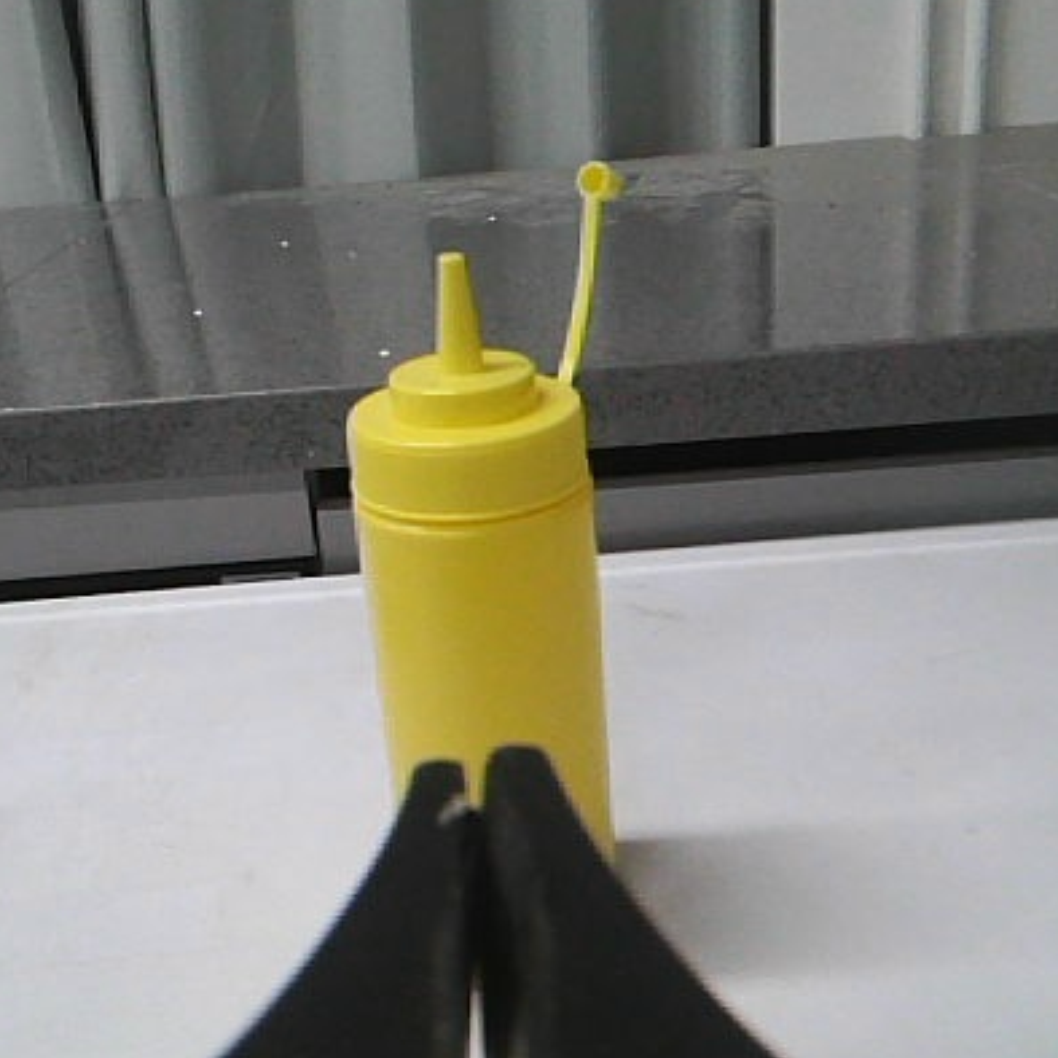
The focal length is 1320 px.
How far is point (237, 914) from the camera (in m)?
0.414
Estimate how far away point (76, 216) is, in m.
1.113
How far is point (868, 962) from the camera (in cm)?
36.9
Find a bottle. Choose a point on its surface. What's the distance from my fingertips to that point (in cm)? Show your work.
Where the fingertips would meet: at (511, 855), depth ~ 11.7 cm
Bottle: at (471, 444), depth ~ 31.2 cm
Forward = object depth - fingertip depth = 31.2 - 11.7 = 19.5 cm
Right of the fingertips ~ -0.4 cm
Down from the fingertips ~ -4.3 cm
Total distance = sqrt(forward**2 + right**2 + down**2) = sqrt(19.5**2 + (-0.4)**2 + (-4.3)**2) = 20.0 cm
